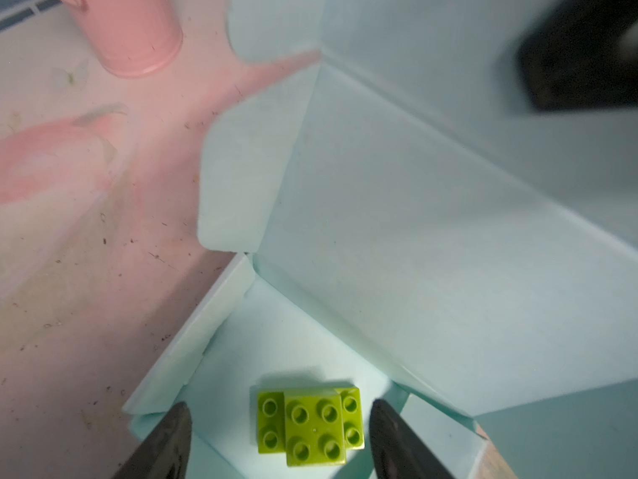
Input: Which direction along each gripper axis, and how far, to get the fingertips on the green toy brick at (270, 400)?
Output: Left 0.1 in, down 2.5 in, forward 2.1 in
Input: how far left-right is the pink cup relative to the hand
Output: Left 5.1 in
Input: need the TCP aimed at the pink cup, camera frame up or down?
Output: Up
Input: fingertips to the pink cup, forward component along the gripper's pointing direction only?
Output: 9.5 in
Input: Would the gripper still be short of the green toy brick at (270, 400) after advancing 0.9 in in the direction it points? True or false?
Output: True
